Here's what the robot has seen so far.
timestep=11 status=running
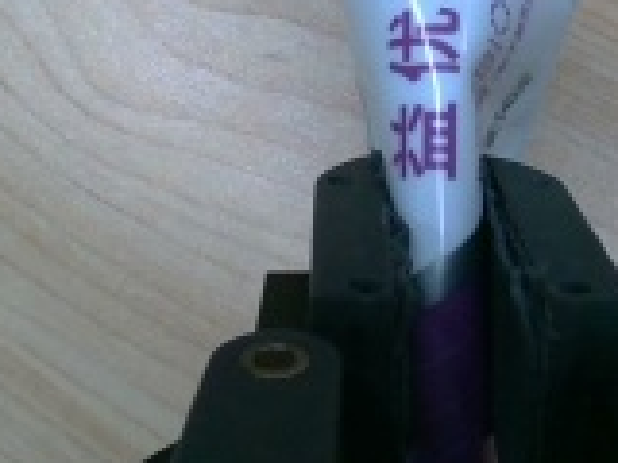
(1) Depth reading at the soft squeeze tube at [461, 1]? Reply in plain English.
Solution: Seen from the camera, the soft squeeze tube at [461, 1] lies at a depth of 3.3 in.
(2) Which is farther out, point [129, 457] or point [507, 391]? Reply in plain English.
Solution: In this photo, of point [129, 457] and point [507, 391], the more distant one is point [129, 457].
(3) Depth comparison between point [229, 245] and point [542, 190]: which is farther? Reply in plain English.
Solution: Measured from the camera, the farther of point [229, 245] and point [542, 190] is point [229, 245].
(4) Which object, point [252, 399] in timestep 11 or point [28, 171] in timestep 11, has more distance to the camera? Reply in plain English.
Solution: As for point [252, 399] in timestep 11 and point [28, 171] in timestep 11, the farther away is point [28, 171] in timestep 11.
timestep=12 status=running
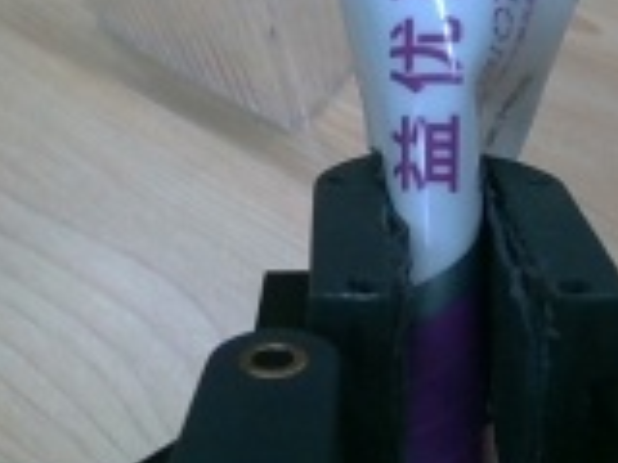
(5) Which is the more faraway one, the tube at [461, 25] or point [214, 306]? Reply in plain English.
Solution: Comparing the tube at [461, 25] with point [214, 306], the object at greater depth is point [214, 306].
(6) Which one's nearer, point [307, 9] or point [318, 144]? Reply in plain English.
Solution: In the comparison between point [307, 9] and point [318, 144], the closer to the camera is point [307, 9].
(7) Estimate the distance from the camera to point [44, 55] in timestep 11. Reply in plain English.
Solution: Point [44, 55] in timestep 11 sits 6.5 in from the camera.
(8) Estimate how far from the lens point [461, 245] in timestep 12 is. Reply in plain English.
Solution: In camera coordinates, point [461, 245] in timestep 12 has a depth of 3.6 in.
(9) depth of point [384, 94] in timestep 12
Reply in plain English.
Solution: Seen from the camera, point [384, 94] in timestep 12 lies at a depth of 3.5 in.
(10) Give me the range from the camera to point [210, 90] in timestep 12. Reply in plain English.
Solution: By my estimate, point [210, 90] in timestep 12 is 11.4 in from the camera.
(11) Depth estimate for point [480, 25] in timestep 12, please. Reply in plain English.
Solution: Point [480, 25] in timestep 12 appears at a camera distance of 3.3 in.
